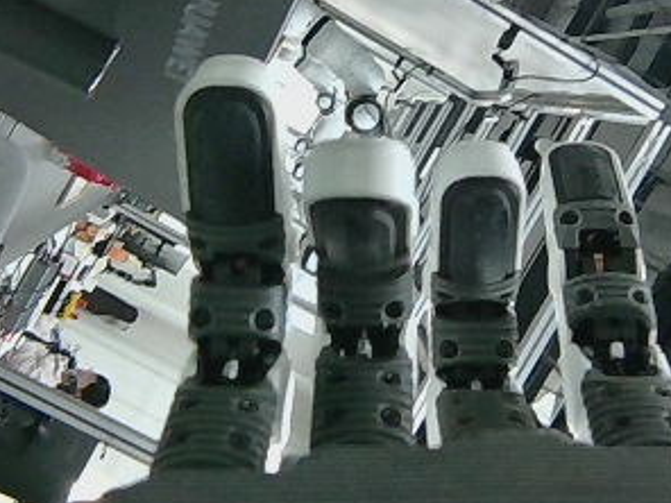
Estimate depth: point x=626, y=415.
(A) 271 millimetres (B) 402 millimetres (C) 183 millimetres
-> C
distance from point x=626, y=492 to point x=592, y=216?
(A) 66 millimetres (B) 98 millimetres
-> B
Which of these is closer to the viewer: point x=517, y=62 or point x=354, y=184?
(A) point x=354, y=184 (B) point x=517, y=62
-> A
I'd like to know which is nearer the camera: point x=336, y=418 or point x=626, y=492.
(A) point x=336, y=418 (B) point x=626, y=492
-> B
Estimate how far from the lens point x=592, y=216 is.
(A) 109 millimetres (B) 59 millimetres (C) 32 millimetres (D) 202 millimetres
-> D
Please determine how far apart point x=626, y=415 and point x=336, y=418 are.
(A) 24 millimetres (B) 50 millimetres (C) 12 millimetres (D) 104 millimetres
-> B
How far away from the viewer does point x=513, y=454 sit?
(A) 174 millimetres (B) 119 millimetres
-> B
